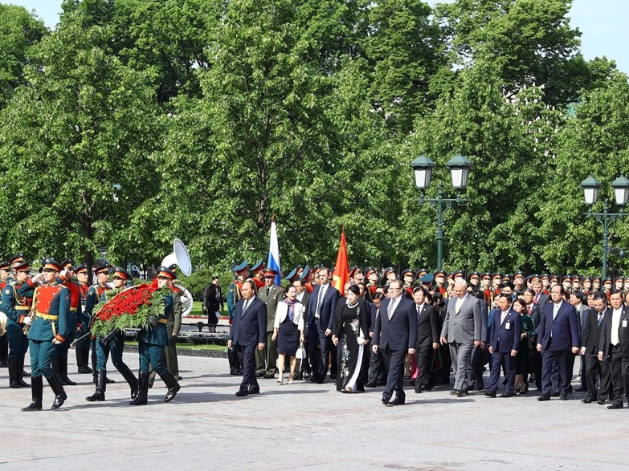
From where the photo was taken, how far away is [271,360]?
21.4 metres

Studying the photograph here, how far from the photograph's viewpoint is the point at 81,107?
36.0m

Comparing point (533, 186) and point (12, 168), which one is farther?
point (533, 186)

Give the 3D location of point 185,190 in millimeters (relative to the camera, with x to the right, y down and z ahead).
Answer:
(-3816, -1327, 33322)

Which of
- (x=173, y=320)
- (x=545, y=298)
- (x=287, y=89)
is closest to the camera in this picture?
(x=173, y=320)

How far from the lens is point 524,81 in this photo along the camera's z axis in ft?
186

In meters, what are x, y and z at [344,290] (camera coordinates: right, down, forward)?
(0.55, 1.01, 20.95)

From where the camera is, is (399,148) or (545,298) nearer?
(545,298)

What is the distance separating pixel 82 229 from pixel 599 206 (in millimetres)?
20132

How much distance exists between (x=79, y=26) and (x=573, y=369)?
20781 mm

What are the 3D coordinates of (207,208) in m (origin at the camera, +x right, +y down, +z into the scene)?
(-3.18, -0.81, 33.60)

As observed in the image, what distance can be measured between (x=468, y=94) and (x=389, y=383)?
30.9 metres

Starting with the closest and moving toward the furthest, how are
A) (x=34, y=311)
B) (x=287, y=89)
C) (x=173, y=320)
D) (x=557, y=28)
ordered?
(x=34, y=311)
(x=173, y=320)
(x=287, y=89)
(x=557, y=28)

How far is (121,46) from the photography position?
200 ft

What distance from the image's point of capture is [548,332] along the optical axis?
18742 millimetres

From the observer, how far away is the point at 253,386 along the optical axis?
1803 cm

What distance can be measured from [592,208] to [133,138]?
18.4m

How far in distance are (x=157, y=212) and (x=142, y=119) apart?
12.8 feet

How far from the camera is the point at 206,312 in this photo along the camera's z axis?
4333cm

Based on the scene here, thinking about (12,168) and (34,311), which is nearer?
(34,311)

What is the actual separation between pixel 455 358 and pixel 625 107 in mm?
28939

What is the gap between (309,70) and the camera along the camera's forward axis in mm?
33660

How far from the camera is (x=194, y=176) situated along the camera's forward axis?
33.5 meters
